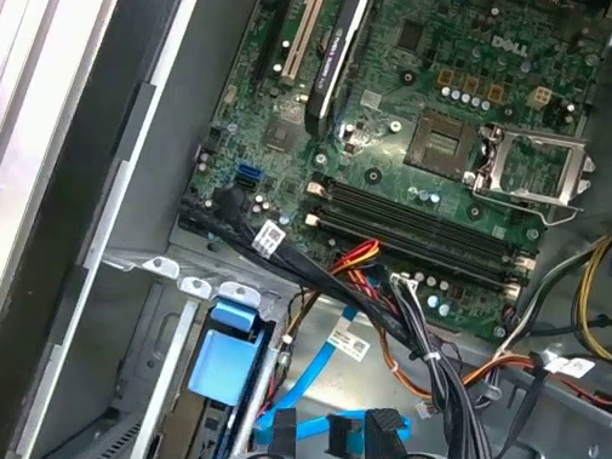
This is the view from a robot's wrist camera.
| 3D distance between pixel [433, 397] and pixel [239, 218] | 149 mm |
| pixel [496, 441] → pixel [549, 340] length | 99 mm |
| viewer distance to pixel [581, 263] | 324 mm |
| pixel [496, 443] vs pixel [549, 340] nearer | Pixel [496, 443] |
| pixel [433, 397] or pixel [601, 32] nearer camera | Pixel [433, 397] |
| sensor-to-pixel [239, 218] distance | 274 mm |
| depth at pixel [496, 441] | 275 mm |
